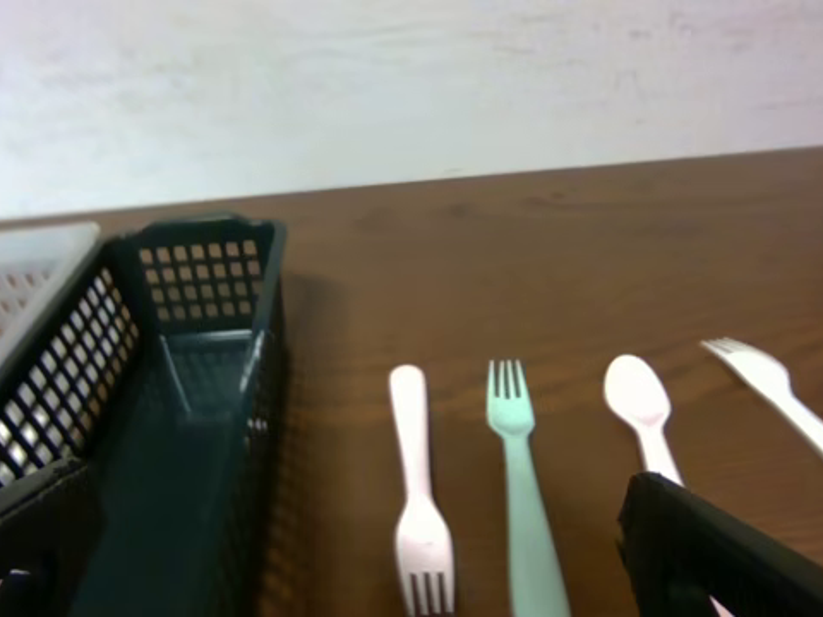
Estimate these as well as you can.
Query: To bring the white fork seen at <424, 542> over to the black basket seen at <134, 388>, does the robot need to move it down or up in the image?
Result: Up.
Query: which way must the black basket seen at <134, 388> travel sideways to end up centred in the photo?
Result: Right.
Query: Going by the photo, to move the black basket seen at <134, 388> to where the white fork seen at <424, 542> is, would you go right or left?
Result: Right.
